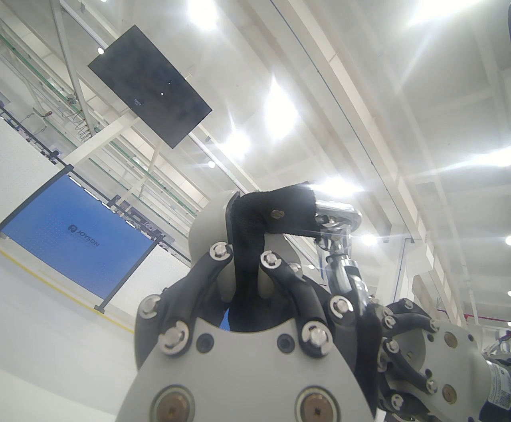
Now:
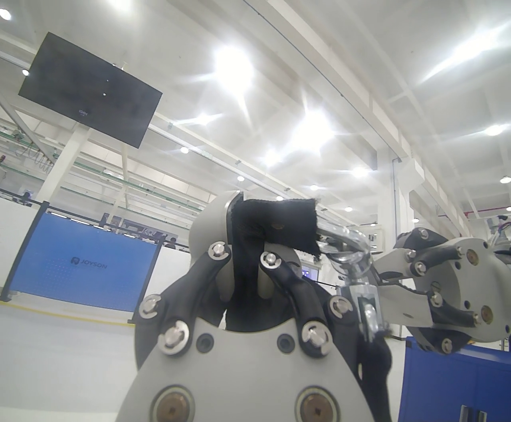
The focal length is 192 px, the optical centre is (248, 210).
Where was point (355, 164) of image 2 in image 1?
[368, 231]
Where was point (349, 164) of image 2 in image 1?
[362, 229]
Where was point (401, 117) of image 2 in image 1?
[424, 200]
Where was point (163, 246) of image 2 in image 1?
[158, 244]
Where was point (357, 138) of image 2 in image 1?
[376, 206]
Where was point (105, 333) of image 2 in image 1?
[68, 310]
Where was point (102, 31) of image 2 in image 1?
[180, 41]
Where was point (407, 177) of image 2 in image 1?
[416, 260]
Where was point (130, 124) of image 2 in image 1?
[173, 126]
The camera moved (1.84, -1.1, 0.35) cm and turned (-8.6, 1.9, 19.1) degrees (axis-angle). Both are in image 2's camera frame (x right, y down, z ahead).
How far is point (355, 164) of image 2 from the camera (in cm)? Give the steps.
In image 1: (368, 231)
Lens distortion: small
Without the rotation = (368, 231) rotated by (8.6, -1.9, -19.1) degrees = (356, 164)
Parallax in x = 356 - 355 = 1 px, too small to triangulate
Estimated depth ≈ 740.0 cm
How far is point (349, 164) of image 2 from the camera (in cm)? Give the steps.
In image 1: (362, 229)
Lens distortion: small
Without the rotation = (362, 229) rotated by (8.6, -1.9, -19.1) degrees = (350, 164)
Parallax in x = 350 - 349 = 1 px, too small to triangulate
Estimated depth ≈ 738.6 cm
